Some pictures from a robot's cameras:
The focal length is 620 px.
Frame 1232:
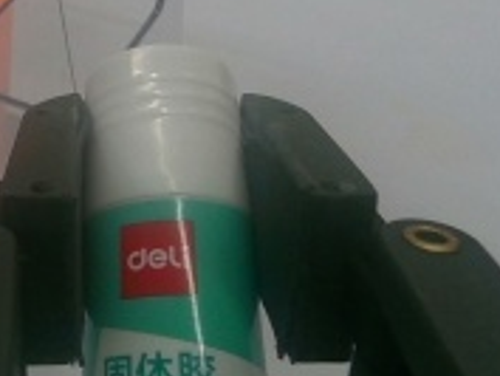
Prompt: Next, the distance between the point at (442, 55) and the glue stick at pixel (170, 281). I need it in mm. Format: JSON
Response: {"result_mm": 224}

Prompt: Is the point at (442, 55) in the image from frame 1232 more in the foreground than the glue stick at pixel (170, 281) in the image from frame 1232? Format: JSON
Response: {"result": false}

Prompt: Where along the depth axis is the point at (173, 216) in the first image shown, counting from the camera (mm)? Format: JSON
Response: {"result_mm": 88}

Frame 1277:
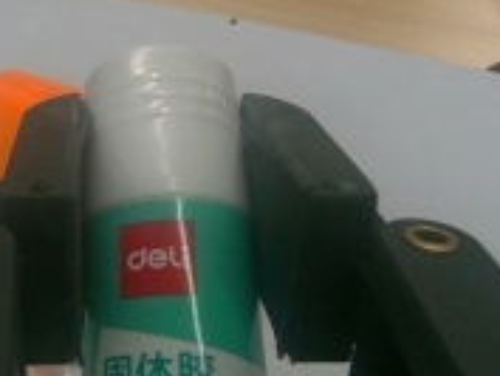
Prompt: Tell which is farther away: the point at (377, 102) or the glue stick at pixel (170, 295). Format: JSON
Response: {"result": "point at (377, 102)"}

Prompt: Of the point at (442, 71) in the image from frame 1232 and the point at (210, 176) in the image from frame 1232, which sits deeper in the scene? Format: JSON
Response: {"result": "point at (442, 71) in the image from frame 1232"}

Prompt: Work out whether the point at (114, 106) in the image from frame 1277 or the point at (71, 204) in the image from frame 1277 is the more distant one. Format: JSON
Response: {"result": "point at (114, 106) in the image from frame 1277"}

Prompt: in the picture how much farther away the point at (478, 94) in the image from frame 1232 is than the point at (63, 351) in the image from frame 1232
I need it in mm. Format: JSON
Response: {"result_mm": 186}

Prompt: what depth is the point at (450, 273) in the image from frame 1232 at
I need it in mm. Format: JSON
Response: {"result_mm": 74}

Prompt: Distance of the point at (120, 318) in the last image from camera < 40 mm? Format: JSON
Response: {"result": false}

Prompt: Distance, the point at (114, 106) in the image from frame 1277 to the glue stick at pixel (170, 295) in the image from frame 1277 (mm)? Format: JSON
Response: {"result_mm": 33}

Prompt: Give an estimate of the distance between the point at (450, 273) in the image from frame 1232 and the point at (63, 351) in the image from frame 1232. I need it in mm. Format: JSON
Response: {"result_mm": 48}

